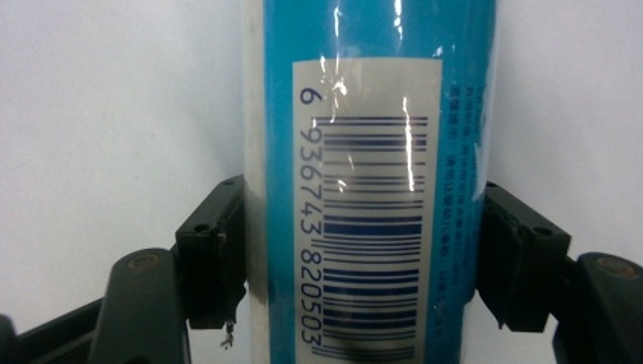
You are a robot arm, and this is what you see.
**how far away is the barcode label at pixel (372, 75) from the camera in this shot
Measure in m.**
0.055 metres from the camera.

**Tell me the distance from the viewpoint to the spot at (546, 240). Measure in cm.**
Around 6.5 centimetres.

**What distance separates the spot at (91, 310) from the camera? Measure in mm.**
About 60 millimetres.

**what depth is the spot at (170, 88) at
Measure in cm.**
10.8 centimetres or so.

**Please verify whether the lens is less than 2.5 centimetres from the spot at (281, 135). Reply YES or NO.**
NO.

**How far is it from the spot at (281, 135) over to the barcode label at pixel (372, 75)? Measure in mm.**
It comes to 20 millimetres.

